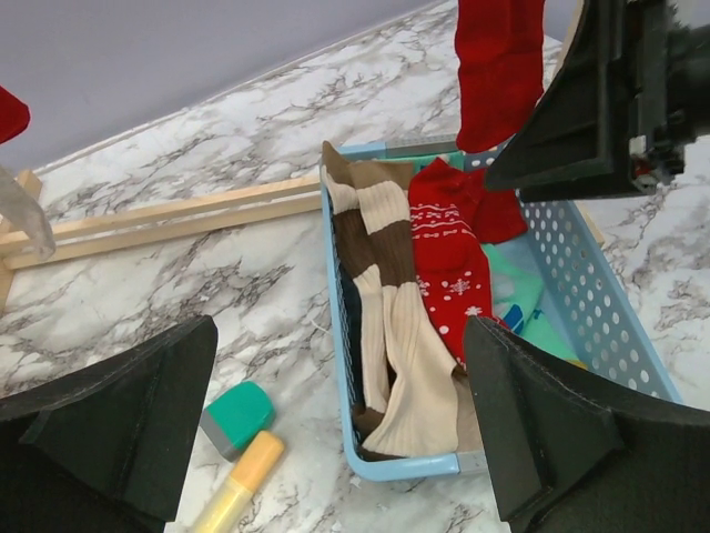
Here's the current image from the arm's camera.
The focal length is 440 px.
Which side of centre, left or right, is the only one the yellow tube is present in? left
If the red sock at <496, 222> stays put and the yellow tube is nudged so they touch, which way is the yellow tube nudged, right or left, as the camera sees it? right
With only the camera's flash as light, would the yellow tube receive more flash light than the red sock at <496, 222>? yes
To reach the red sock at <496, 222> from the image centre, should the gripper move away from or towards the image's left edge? away from
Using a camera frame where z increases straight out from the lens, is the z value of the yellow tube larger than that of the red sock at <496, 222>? no
